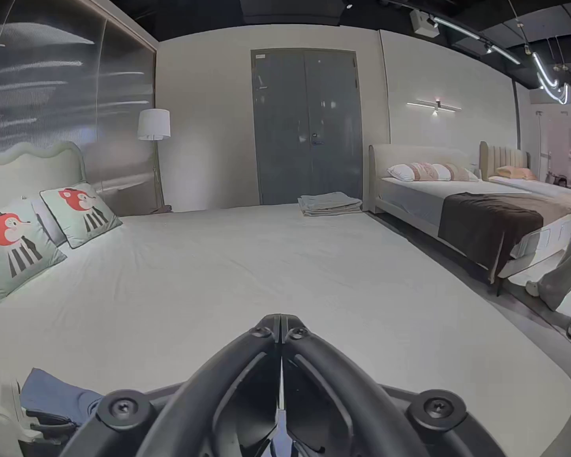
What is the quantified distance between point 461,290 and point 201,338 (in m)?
0.577

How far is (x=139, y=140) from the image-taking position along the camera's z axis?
7.210ft

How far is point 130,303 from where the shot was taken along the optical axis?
44.4cm

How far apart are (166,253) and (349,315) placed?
647 millimetres

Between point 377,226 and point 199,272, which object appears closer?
point 199,272

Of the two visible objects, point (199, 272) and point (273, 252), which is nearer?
point (199, 272)

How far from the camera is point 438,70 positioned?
8.007ft

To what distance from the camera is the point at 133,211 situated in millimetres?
2095

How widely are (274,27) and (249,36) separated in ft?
1.226

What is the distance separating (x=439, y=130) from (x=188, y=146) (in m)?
3.738

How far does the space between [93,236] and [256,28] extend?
3.140 m

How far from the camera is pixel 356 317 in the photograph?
399 mm

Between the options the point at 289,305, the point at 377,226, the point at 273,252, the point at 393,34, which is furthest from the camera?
the point at 393,34

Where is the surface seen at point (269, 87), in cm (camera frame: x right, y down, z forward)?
(-20.6, -182.6, 253.6)

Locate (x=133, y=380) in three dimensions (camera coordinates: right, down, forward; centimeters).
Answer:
(-23.8, 24.2, 24.7)

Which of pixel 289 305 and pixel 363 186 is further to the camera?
pixel 363 186

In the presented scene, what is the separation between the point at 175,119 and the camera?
2.556 m

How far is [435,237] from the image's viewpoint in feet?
5.280

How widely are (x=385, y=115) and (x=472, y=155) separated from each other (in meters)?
1.867

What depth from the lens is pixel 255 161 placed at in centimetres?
281.9

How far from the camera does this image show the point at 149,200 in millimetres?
2429

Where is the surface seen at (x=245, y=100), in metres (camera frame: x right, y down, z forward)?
(-0.523, -1.654, 2.565)

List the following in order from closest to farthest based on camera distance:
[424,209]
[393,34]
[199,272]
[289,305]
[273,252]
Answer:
[289,305] → [199,272] → [273,252] → [424,209] → [393,34]
